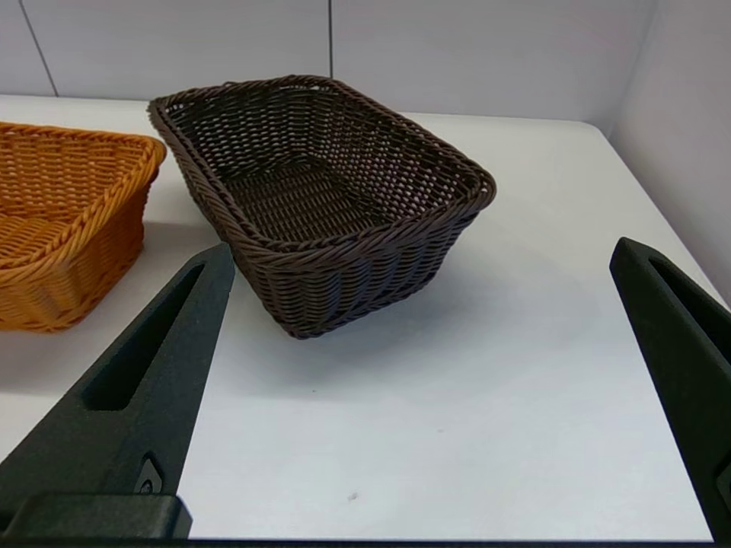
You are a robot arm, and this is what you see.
- d_depth(the point at (365, 280), the point at (687, 291)): 252 mm.
- closer one (the point at (408, 39), the point at (212, 425)): The point at (212, 425).
- the point at (346, 357) distance from lens: 372 mm.
- the point at (339, 131) depth estimate: 525 mm.
- Distance (the point at (561, 362), the point at (365, 280)): 163 mm.
- viewer distance to the point at (561, 362): 370 mm.
- range the point at (212, 425) to the point at (408, 39): 554 mm.
